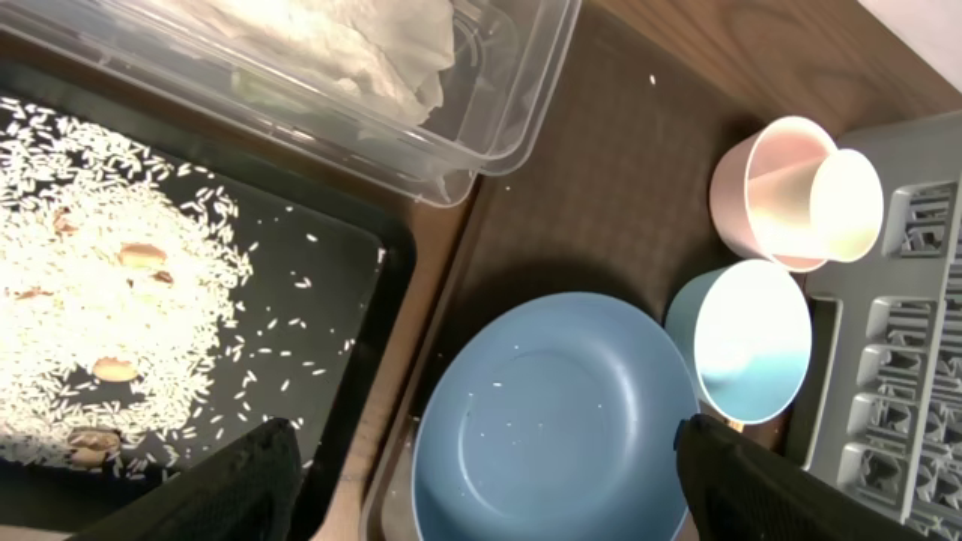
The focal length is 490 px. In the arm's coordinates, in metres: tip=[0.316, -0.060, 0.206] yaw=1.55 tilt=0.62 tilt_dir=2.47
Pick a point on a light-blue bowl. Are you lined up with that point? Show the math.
Light-blue bowl: pixel (740, 322)
Where the gripper would land if it went straight down: (341, 334)
Error right in the image ≈ 0.309 m
Error up in the image ≈ 0.001 m
Image right, in the arm's axes = (cos(yaw), sin(yaw)) = (cos(1.55), sin(1.55)) = (0.021, 1.000)
Image up, in the arm's axes = (-sin(yaw), cos(yaw)) = (-1.000, 0.021)
Move = error right × image right + error up × image up = 0.309 × (0.021, 1.000) + 0.001 × (-1.000, 0.021) = (0.005, 0.309) m
New position = tip + move = (0.316, -0.060) + (0.005, 0.309) = (0.321, 0.249) m
Distance to move = √(0.005² + 0.309²) = 0.309 m
Lined up (within 0.02 m)? 0.309 ≥ 0.02, so no
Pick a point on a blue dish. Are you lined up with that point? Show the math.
Blue dish: pixel (562, 398)
Where the gripper would land if it went straight down: (341, 334)
Error right in the image ≈ 0.148 m
Error up in the image ≈ -0.048 m
Image right, in the arm's axes = (cos(yaw), sin(yaw)) = (cos(1.55), sin(1.55)) = (0.021, 1.000)
Image up, in the arm's axes = (-sin(yaw), cos(yaw)) = (-1.000, 0.021)
Move = error right × image right + error up × image up = 0.148 × (0.021, 1.000) + (-0.048) × (-1.000, 0.021) = (0.051, 0.147) m
New position = tip + move = (0.316, -0.060) + (0.051, 0.147) = (0.367, 0.087) m
Distance to move = √(0.051² + 0.147²) = 0.156 m
Lined up (within 0.02 m)? 0.156 ≥ 0.02, so no
